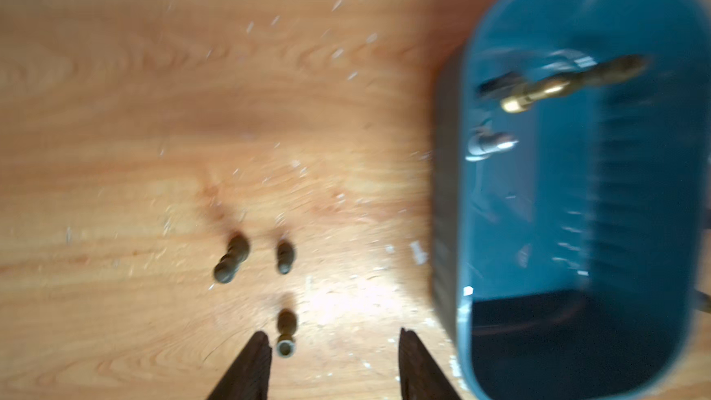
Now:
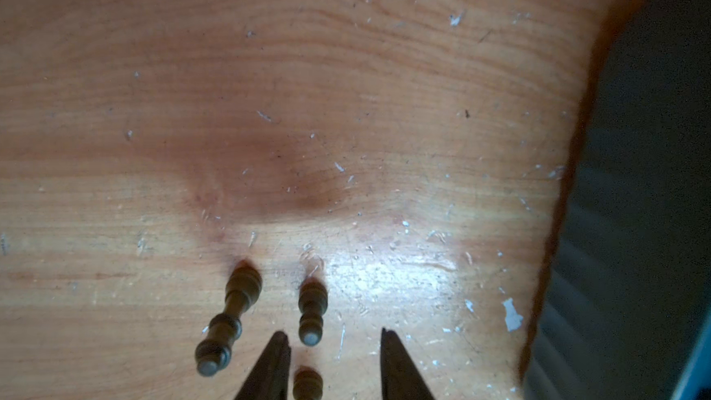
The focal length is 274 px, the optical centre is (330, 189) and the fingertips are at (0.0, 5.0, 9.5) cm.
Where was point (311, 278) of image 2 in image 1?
[283, 240]
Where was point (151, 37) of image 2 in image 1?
[177, 95]
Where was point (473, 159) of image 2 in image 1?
[375, 152]
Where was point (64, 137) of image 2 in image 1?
[118, 158]
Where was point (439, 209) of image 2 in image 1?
[360, 185]
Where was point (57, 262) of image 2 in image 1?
[105, 246]
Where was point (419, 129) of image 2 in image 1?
[341, 136]
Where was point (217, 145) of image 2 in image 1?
[218, 156]
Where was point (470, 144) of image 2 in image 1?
[372, 143]
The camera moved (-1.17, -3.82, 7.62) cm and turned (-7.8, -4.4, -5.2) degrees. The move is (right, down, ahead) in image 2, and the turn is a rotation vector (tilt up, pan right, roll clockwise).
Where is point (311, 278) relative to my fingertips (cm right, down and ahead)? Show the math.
Same point in image 1: (283, 240)
Lens distortion: small
Without the rotation = (283, 240) rotated by (7.8, 4.4, 5.2) degrees = (302, 198)
Shift in y = 198 - 278 = -80 px
Pixels from centre = 198 - 189 = 9 px
Depth = (focal length * move down - pixels from centre * move ahead) / shift = (274 * (-3.82) - 9 * 7.62) / (-80) = (-1046.68 - 68.58) / (-80) = -1115.26 / (-80) = 13.9 cm
Right of the camera: about -0.9 cm
Down from the camera: about 4.3 cm
From the fingertips = (right, down, depth) - fingertips = (-0.9, 4.3, 13.9) - (0.0, 5.0, 9.5) = (-0.9, -0.7, 4.4) cm
Would closing now pinch that exact spot? no
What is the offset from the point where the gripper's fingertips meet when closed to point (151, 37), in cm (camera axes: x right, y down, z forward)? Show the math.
Same point in image 1: (177, 95)
Lens distortion: small
Without the rotation = (177, 95) rotated by (7.8, 4.4, 5.2) degrees = (206, 42)
Shift in x = 206 - 151 = 55 px
Pixels from centre = 206 - 330 = -124 px
Depth = (focal length * move right - pixels from centre * move ahead) / shift = (274 * (-1.17) - (-124) * 7.62) / 55 = (-320.58 - (-944.88)) / 55 = 624.3 / 55 = 11.4 cm
Right of the camera: about -7.5 cm
Down from the camera: about -6.0 cm
From the fingertips = (right, down, depth) - fingertips = (-7.5, -6.0, 11.4) - (0.0, 5.0, 9.5) = (-7.5, -11.0, 1.9) cm
Would closing now pinch that exact spot? no
